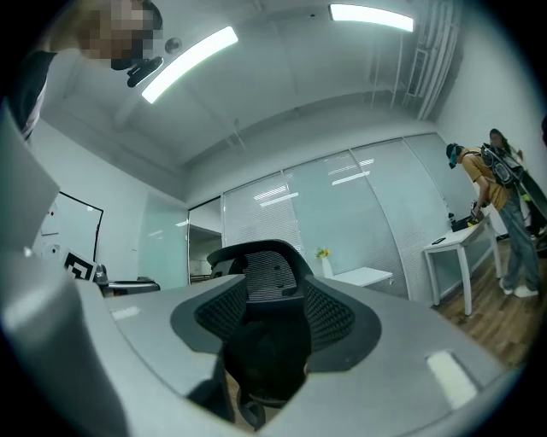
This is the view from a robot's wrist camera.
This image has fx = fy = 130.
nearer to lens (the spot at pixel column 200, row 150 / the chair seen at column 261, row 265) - The chair seen at column 261, row 265
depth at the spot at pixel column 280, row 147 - 2.04 metres
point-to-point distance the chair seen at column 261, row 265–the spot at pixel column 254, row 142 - 2.54 metres
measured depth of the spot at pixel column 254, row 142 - 2.29 metres
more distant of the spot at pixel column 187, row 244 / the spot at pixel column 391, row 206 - The spot at pixel column 187, row 244
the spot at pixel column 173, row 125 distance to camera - 1.69 metres
